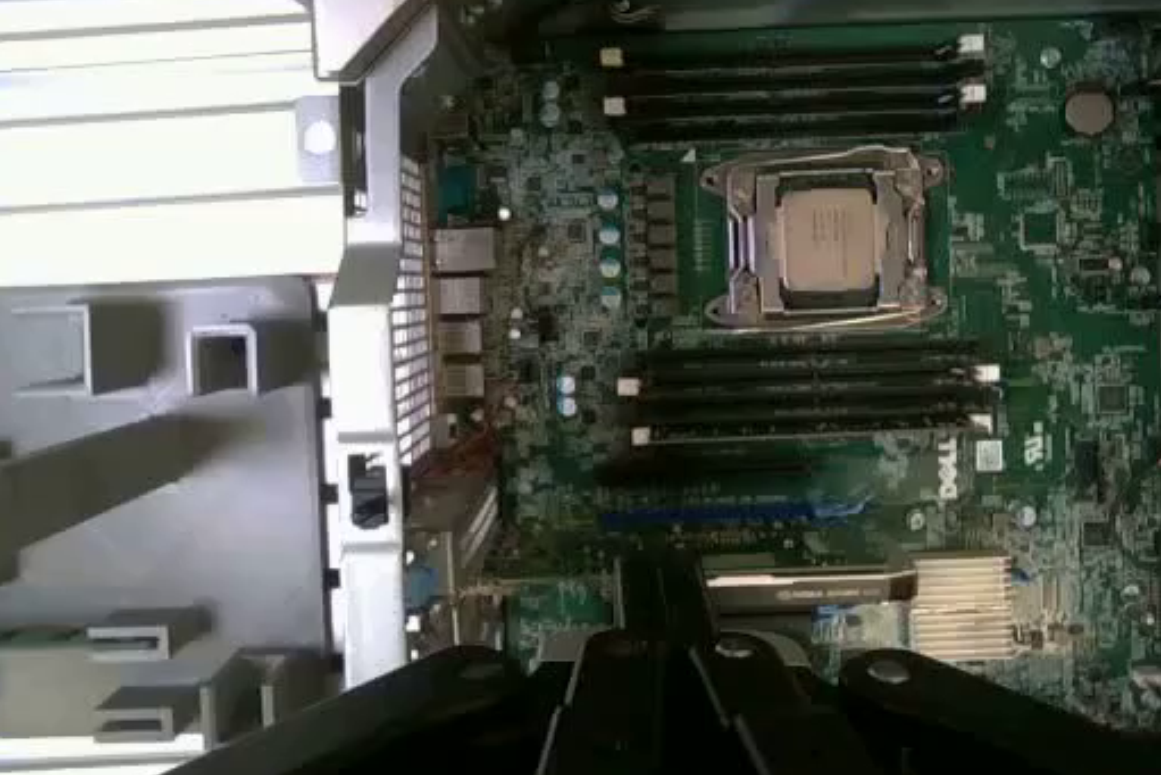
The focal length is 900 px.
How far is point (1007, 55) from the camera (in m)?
0.376
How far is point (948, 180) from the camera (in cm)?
37.8
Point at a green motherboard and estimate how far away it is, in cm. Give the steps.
Location: (1039, 217)
Edges: (485, 388), (1160, 372)
Size in the image = sqrt((1160 - 485)^2 + (388 - 372)^2) = 675 px
True size: about 28.6 cm
Distance = focal length * true size / size in the image = 900 * 28.6 / 675 = 38.1 cm
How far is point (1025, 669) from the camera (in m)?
0.381
